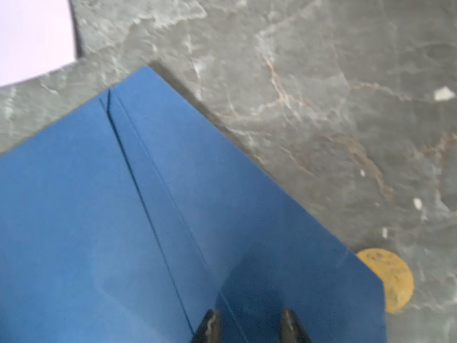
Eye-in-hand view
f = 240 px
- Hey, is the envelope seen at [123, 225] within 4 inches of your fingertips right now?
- Yes
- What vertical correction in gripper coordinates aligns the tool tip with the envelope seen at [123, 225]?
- Up 1.2 inches
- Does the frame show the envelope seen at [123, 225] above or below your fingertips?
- Above
